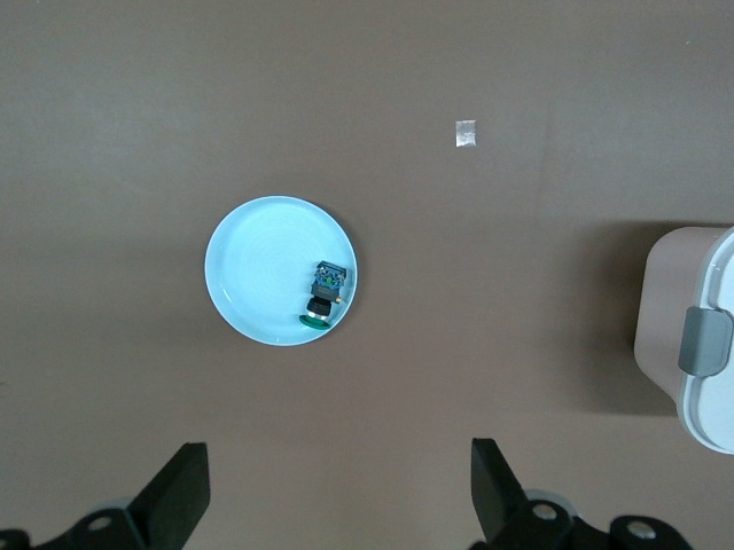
<question>gap between jaw tips and the small white scrap at [465, 126]? Use m. Round it.</question>
<answer>0.44</answer>
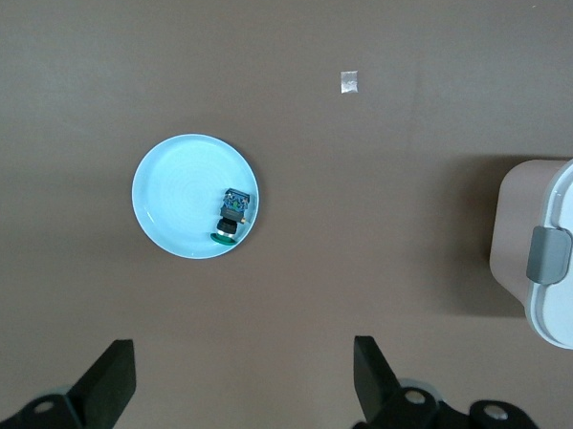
<question>gap between jaw tips and the small white scrap at [350, 75]? Use m. Round it.</question>
<answer>0.44</answer>
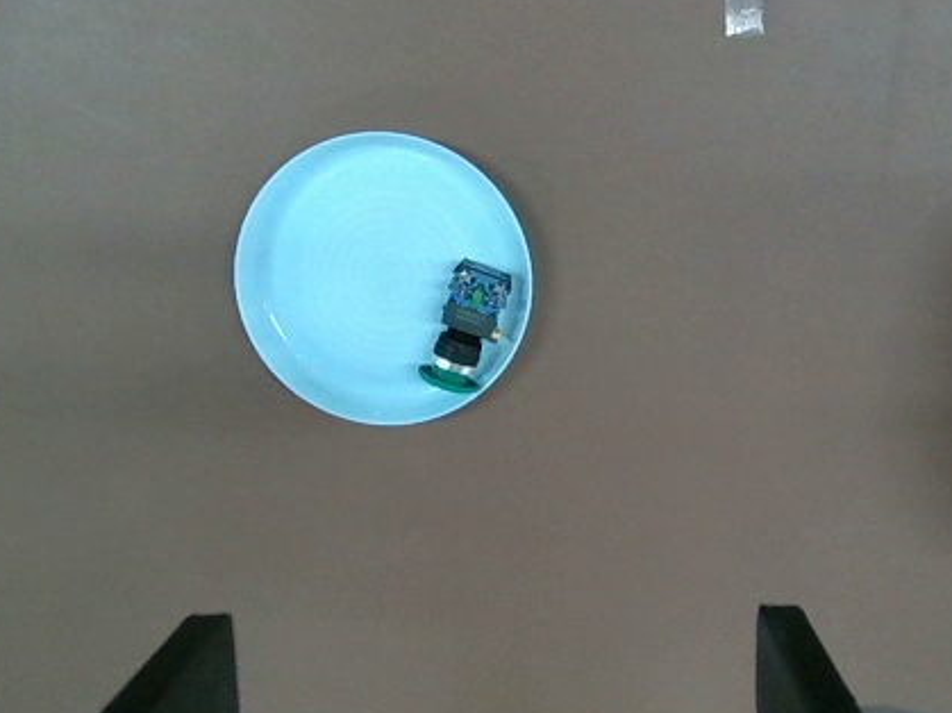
<question>gap between jaw tips and the light blue plate at [355, 237]? Use m. Round it.</question>
<answer>0.42</answer>
